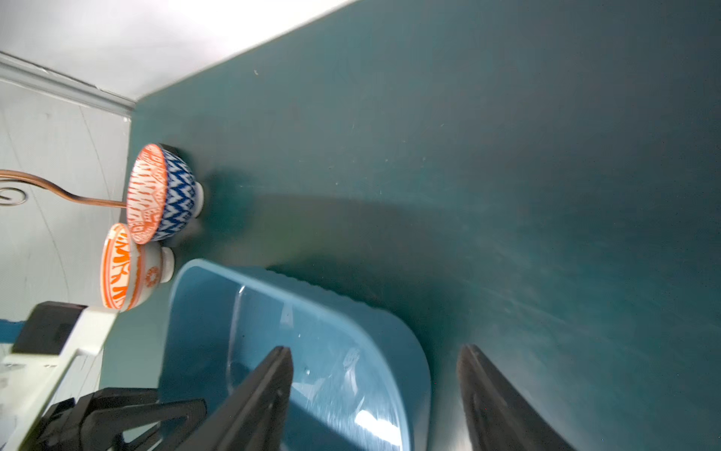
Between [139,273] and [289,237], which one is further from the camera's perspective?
[139,273]

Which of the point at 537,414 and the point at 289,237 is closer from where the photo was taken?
the point at 537,414

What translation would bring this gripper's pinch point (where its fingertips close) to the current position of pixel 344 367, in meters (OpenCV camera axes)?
(-0.019, 0.063, 0.115)

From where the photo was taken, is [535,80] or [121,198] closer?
[535,80]

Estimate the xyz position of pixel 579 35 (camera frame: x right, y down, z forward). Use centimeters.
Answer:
(12.5, -10.2, 14.8)

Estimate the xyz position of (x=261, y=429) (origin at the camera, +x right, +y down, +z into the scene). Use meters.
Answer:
(-0.028, 0.051, 0.067)

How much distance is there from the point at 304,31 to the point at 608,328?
1.134 feet

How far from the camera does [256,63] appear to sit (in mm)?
321

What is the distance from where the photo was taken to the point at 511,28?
16.8 centimetres

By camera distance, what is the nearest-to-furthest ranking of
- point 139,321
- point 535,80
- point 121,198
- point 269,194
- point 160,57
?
point 535,80 → point 269,194 → point 160,57 → point 139,321 → point 121,198

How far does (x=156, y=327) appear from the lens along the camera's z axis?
1.312 ft

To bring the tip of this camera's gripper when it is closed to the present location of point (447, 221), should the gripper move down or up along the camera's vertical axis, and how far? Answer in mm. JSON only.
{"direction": "up", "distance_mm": 50}

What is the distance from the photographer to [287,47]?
0.291 meters

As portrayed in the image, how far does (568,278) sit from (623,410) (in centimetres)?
6.2

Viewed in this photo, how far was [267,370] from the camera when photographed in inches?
3.07

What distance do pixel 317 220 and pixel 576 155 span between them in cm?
19.7

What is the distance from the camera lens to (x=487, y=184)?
167 mm

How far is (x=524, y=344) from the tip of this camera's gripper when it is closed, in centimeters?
10.8

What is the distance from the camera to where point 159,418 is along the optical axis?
0.654 feet

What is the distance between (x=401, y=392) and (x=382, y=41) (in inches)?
9.67

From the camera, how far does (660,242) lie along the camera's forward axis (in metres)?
0.123

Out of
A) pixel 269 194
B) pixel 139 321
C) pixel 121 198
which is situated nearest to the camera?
pixel 269 194

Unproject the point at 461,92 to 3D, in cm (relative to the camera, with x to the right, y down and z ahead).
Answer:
(6.8, -8.6, 18.1)

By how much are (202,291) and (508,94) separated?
0.301m

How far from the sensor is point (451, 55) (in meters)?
0.188

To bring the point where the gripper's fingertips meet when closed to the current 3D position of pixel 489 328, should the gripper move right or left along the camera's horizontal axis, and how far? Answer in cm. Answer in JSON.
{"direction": "right", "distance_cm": 7.7}
